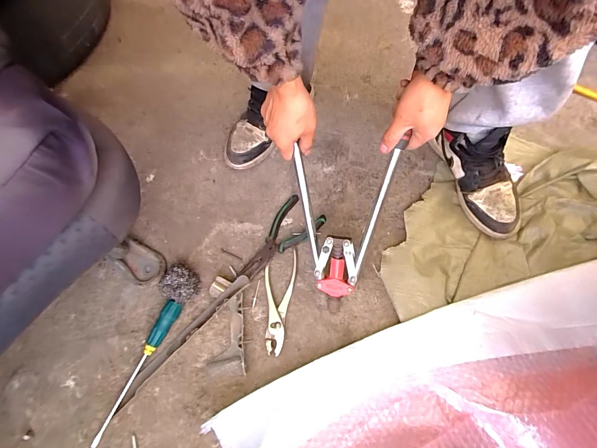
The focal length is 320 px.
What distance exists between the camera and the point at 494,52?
29.7cm

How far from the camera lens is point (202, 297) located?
23.18 inches

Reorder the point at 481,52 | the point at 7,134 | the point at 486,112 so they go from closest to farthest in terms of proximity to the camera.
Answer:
1. the point at 7,134
2. the point at 481,52
3. the point at 486,112

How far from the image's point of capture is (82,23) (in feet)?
2.63

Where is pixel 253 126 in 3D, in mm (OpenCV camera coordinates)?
(-93, -200, 660)

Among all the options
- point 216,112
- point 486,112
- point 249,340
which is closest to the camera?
point 486,112

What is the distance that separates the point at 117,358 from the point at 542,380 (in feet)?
2.15

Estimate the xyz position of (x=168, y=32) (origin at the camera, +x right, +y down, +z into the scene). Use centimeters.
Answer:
(-36.7, -54.0, 89.1)

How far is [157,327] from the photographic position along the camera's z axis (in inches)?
21.60

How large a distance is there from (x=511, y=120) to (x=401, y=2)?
609 mm

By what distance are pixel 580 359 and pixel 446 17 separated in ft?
1.68

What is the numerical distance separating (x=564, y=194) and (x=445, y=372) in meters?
0.41

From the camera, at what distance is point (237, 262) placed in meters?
0.62

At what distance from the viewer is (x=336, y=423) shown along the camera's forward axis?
19.12 inches

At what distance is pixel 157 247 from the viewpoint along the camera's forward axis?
2.053 feet

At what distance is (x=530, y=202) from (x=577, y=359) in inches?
10.70

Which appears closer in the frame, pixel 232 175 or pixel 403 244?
pixel 403 244

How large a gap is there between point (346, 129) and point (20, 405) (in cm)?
76.8

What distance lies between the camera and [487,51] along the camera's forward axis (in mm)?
300

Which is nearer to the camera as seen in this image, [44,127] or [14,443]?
[44,127]

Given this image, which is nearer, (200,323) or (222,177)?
(200,323)

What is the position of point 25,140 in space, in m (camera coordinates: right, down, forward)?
(-0.234, -0.072, 0.273)

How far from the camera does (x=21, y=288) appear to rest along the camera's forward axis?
1.094ft
